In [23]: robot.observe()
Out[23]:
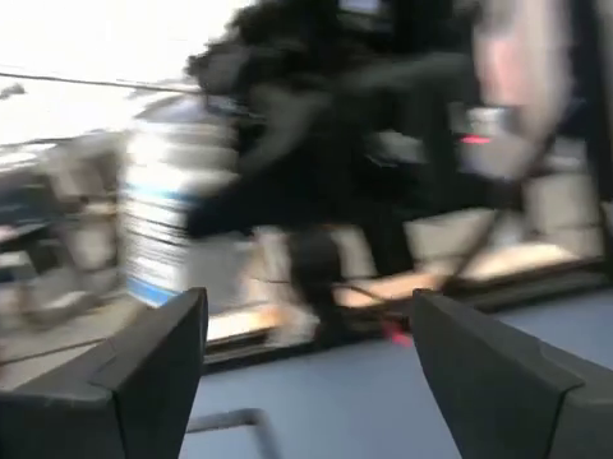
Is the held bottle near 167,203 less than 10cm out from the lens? nope
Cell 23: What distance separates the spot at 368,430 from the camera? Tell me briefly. 41.1cm or so.
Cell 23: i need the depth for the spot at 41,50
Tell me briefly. It's roughly 324.2cm from the lens.
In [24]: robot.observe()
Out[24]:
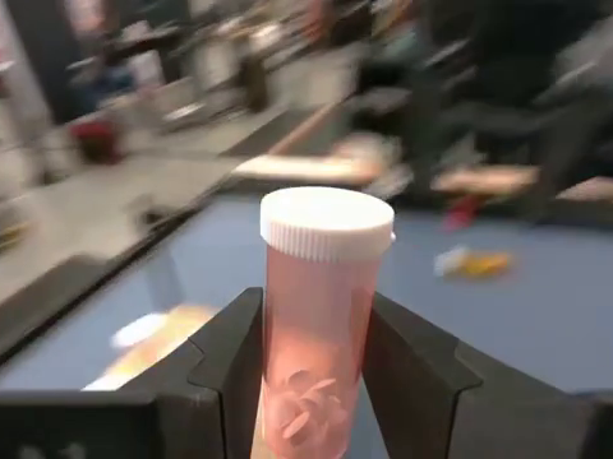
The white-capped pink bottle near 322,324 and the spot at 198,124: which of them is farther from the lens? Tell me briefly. Looks like the spot at 198,124.
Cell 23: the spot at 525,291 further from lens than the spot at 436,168 yep
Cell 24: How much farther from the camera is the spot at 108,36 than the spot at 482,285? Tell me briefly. It's 336.3cm farther away.
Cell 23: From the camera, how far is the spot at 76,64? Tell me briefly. Estimated at 337.2cm.
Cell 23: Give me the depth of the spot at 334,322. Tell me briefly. Estimated at 56.8cm.
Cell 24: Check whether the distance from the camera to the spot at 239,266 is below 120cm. yep
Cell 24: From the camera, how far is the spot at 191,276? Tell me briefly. Around 56.8cm.
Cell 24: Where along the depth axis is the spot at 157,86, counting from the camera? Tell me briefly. The spot at 157,86 sits about 422.5cm away.
